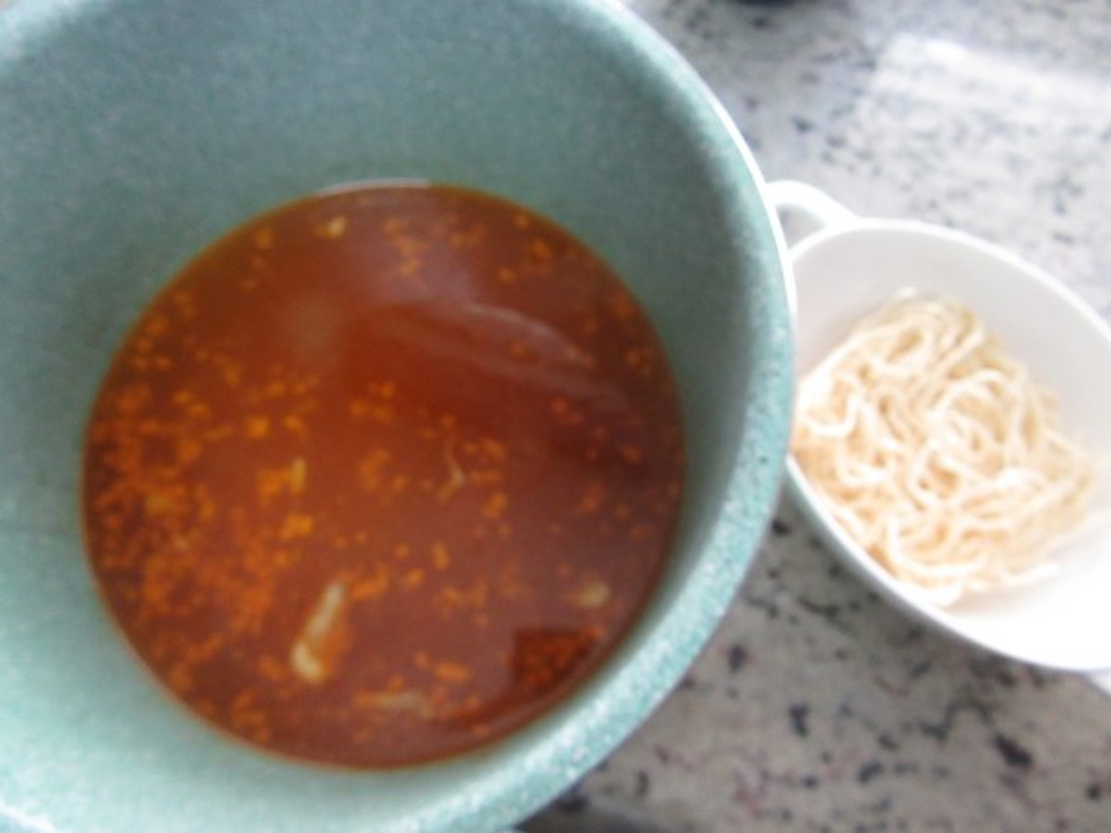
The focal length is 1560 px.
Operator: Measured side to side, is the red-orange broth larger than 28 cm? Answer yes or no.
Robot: no
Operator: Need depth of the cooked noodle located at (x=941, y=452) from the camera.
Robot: roughly 52.3 cm
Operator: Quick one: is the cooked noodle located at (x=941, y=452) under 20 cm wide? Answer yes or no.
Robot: yes
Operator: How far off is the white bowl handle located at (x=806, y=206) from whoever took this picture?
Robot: roughly 52.9 cm
